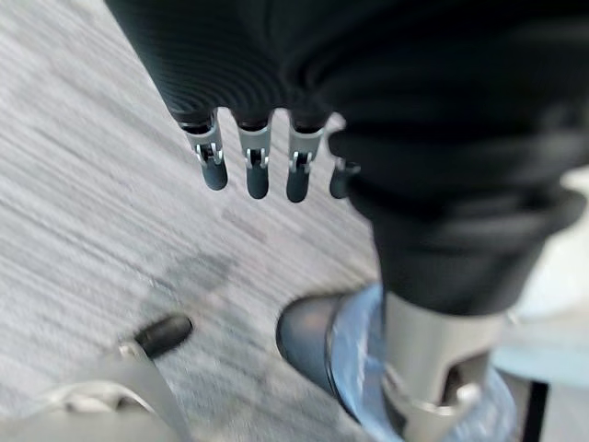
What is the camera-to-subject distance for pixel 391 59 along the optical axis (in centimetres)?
4.6

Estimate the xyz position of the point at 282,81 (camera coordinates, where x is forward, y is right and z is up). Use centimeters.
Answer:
(6.6, -0.4, 3.6)

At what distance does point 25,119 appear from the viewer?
0.524 m

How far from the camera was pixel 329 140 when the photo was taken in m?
0.070

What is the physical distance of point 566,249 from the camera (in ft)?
1.545

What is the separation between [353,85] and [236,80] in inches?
1.30

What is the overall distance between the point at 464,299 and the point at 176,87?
0.089 m

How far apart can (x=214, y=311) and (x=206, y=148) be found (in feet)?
1.649

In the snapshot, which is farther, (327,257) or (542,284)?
(327,257)

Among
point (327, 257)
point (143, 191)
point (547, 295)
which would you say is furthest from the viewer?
point (327, 257)

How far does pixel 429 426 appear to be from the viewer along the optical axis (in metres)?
0.076

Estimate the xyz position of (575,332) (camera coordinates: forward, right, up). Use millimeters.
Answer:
(418, 404, -139)

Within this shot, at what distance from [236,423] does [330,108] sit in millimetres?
675

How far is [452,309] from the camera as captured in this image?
0.060 metres

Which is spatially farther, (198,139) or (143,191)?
(143,191)

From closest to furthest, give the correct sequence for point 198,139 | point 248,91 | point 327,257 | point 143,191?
point 248,91, point 198,139, point 143,191, point 327,257

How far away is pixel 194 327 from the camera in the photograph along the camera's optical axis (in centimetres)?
58.0

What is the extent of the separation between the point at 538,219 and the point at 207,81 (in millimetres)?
79

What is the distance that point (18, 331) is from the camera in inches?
19.16

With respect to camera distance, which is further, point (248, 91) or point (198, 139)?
point (198, 139)

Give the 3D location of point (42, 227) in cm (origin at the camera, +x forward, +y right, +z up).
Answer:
(51.5, -46.0, 1.8)

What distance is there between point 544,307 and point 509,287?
549 millimetres

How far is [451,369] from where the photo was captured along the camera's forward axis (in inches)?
2.57
